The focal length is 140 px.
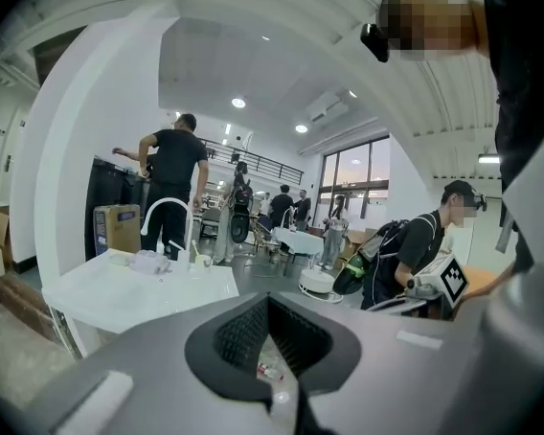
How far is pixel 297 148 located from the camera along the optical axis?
21.278 ft

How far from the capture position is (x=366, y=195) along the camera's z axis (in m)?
4.247

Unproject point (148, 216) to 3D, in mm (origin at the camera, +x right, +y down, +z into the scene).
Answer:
(-478, -11, 460)

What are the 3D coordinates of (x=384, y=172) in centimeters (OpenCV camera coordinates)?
(347.4, -141.5, 373.6)

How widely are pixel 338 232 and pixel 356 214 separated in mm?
2310

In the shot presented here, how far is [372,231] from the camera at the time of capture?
112.22 inches

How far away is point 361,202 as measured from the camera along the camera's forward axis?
14.430ft

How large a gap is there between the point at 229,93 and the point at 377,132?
4.992m

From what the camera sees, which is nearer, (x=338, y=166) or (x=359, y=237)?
(x=359, y=237)

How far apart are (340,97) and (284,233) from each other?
4.736 metres

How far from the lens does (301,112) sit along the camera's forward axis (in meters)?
4.677

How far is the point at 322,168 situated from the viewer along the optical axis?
6172 mm

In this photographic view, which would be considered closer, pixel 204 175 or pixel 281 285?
pixel 204 175

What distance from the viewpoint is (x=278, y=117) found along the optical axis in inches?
201.18

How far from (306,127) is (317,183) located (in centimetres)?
238.2

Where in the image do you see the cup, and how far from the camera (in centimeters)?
(197, 262), 58.5 centimeters

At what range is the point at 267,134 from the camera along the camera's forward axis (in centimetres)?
569.5

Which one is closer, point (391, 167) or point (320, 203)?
point (391, 167)
